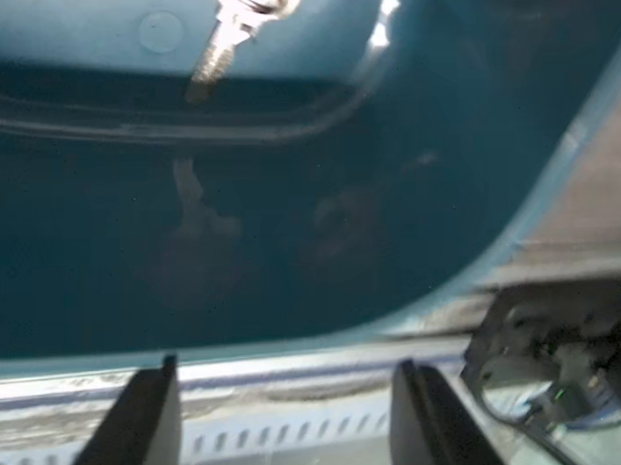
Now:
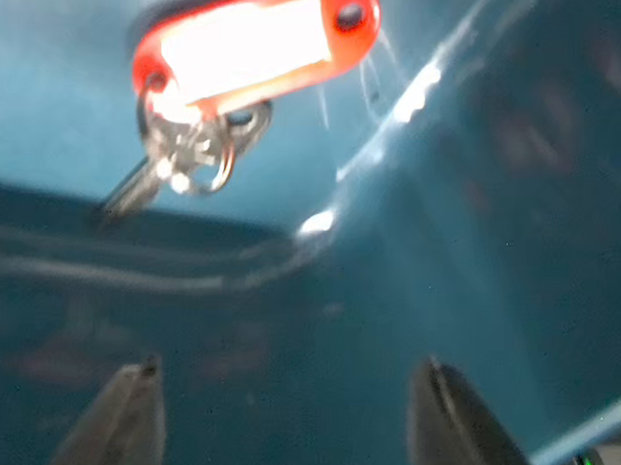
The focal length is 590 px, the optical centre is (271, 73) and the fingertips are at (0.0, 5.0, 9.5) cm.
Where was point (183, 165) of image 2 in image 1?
[248, 24]
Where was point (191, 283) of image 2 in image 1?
[274, 134]
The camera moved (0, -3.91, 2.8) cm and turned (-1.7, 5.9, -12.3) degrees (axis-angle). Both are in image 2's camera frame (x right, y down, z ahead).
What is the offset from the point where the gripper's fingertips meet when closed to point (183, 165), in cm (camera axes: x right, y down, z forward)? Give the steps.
Match in image 1: (248, 24)
Lens distortion: small
With the camera's turn undone = (248, 24) rotated by (1.7, -5.9, 12.3) degrees = (200, -4)
Shift in y = -4 - 165 = -169 px
Pixels from centre = -4 - 73 = -77 px
Depth = (focal length * move down - pixels from centre * move ahead) / shift = (590 * (-3.91) - (-77) * 2.8) / (-169) = (-2306.9 - (-215.6)) / (-169) = -2091.3 / (-169) = 12.4 cm
Right of the camera = (x - centre x) * depth / focal length = (183 - 271) * 12.4 / 590 = -1.8 cm
Down from the camera = (y - centre y) * depth / focal length = (165 - 73) * 12.4 / 590 = 1.9 cm
Offset = (right, down, depth) - fingertips = (-1.8, 1.9, 12.4) - (0.0, 5.0, 9.5) = (-1.8, -3.1, 2.9) cm
Between the fingers? no
